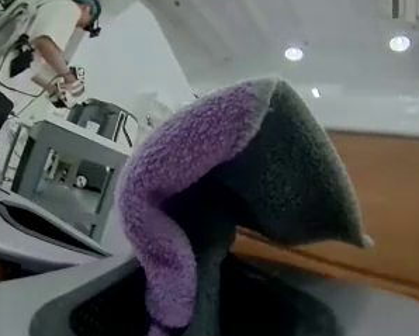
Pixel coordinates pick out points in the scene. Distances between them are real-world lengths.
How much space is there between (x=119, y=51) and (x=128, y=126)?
1587 millimetres

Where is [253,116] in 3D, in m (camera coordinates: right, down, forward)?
(0.013, -0.015, 0.061)

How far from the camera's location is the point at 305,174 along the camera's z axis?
0.076 m

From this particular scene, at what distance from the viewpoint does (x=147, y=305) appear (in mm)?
79

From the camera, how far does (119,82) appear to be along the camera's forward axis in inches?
123.60

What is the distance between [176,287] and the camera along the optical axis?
3.00 inches

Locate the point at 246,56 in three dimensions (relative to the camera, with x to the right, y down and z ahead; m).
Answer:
(1.140, -3.216, 5.680)

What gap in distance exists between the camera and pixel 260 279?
0.074 m

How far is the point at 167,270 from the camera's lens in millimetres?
75

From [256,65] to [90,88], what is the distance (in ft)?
15.824

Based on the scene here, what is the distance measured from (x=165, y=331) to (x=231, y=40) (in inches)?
250.25

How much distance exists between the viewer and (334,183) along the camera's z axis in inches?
2.88

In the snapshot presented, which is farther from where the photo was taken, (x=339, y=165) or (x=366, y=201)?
(x=366, y=201)

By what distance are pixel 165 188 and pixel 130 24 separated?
4.108 metres

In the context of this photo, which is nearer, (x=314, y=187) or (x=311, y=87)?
(x=314, y=187)

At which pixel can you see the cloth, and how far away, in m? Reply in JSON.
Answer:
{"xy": [218, 193], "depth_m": 0.094}

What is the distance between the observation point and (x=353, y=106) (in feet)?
0.369

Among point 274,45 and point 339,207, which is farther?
point 274,45
